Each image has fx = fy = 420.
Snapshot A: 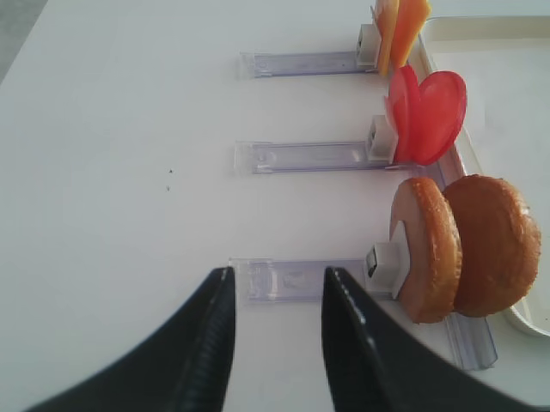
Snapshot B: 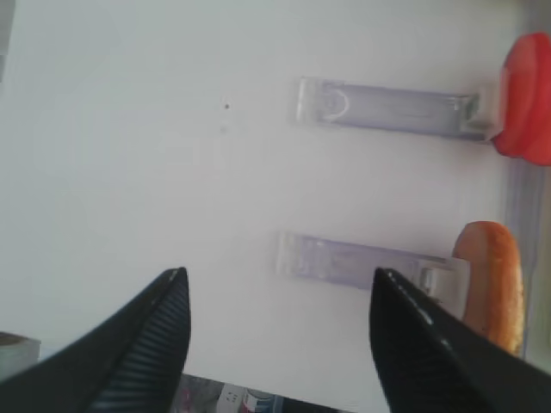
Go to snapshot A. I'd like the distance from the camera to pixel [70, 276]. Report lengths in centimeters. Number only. 34.1
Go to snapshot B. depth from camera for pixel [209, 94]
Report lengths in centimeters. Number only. 36.3
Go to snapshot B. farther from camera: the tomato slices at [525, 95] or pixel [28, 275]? pixel [28, 275]
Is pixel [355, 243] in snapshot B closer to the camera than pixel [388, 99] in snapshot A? yes
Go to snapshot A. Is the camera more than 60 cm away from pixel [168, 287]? no
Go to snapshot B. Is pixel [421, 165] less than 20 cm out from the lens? no
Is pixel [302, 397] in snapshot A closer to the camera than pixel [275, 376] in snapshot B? yes
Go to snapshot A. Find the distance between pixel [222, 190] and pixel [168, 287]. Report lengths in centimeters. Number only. 9.9
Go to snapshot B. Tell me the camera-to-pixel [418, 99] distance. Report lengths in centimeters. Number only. 33.6
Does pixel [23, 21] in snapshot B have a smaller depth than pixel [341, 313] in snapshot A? no
